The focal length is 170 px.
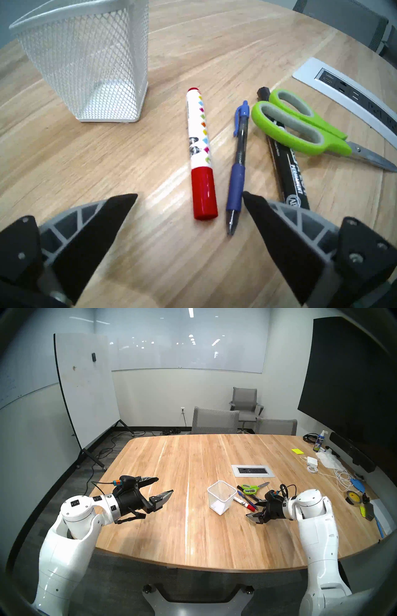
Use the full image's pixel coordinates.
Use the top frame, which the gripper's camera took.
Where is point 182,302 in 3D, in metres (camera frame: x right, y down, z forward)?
(-0.009, 0.092, 0.094)

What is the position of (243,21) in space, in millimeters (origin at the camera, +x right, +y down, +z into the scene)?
(114, -329, 387)

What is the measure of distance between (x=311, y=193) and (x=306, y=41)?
395 mm

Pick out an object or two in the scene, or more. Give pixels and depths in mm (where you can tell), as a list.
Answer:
- scissors [307,129]: 150 mm
- white mesh pen holder [87,53]
- red cap [205,194]: 119 mm
- black marker [288,168]: 135 mm

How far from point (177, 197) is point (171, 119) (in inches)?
3.34

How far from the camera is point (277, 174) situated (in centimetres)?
14.2

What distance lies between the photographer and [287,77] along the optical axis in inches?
9.59

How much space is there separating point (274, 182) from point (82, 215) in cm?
13.8

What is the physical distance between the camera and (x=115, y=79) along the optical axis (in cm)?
12.4

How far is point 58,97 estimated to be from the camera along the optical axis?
19.0cm

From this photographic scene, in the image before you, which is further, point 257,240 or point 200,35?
point 200,35

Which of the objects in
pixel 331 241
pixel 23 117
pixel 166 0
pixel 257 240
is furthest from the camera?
pixel 166 0

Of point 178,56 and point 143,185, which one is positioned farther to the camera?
point 178,56

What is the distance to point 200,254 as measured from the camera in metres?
0.11

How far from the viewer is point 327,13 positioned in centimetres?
61.5

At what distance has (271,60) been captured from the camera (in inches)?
10.63

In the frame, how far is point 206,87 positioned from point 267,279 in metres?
0.20

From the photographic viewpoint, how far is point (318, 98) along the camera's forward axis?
8.69 inches
